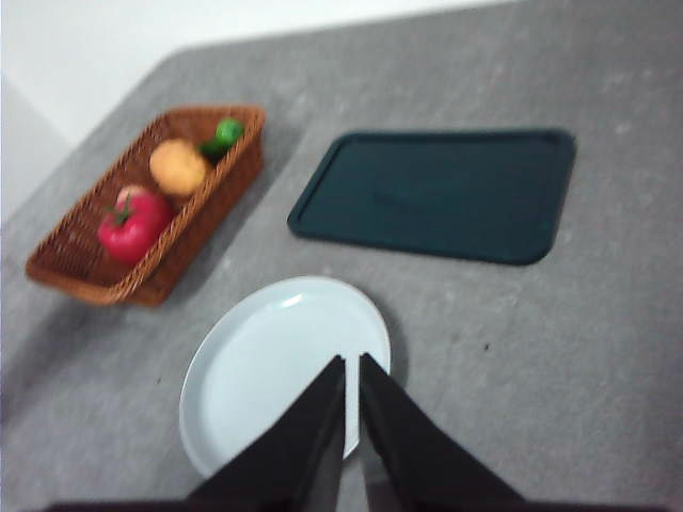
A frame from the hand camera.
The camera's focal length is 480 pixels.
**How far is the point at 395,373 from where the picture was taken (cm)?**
37.5 cm

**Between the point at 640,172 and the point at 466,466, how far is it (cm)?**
41.9 cm

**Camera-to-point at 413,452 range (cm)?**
7.7 cm

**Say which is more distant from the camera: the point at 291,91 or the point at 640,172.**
the point at 291,91

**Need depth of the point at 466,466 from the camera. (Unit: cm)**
7.4 cm

